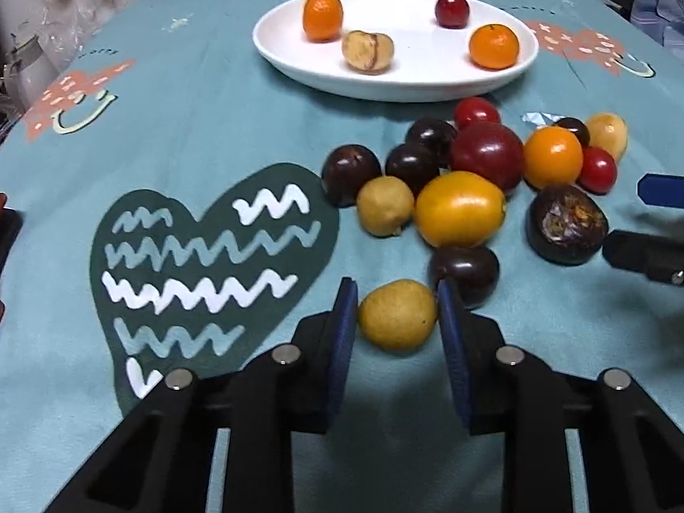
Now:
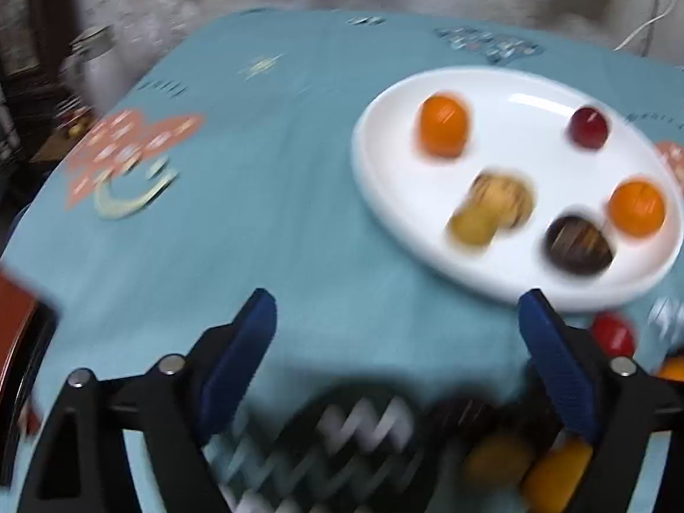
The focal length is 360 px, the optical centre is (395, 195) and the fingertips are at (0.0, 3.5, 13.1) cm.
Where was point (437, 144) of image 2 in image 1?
[319, 30]
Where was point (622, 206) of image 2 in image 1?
[478, 42]
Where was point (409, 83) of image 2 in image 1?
[295, 1]
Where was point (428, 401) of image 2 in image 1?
[320, 168]
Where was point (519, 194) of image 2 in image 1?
[378, 36]
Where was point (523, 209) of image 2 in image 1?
[380, 47]
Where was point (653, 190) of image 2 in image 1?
[503, 28]
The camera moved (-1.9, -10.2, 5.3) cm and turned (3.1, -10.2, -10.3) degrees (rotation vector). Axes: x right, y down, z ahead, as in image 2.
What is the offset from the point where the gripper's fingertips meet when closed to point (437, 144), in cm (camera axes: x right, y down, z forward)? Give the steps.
Match in image 1: (319, 30)
Lens distortion: too large to triangulate
Depth ≈ 25.5 cm
Right of the camera = (x - centre x) * depth / focal length = (437 - 395) * 25.5 / 360 = 3.0 cm
Down from the camera = (y - centre y) * depth / focal length = (144 - 195) * 25.5 / 360 = -3.6 cm
From the fingertips = (right, down, depth) - fingertips = (3.0, -3.6, 25.5) - (0.0, 3.5, 13.1) = (3.0, -7.1, 12.4) cm
Would closing now pinch that exact spot? no
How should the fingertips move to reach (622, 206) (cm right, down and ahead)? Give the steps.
Match in image 1: (478, 42)
Lens distortion: too large to triangulate
Depth ≈ 21.5 cm
Right of the camera ≈ 15.8 cm
Down from the camera ≈ 0.8 cm
From the fingertips = (right, down, depth) - fingertips = (15.8, 0.8, 21.5) - (0.0, 3.5, 13.1) = (15.8, -2.7, 8.4) cm
Would closing now pinch that exact spot? no
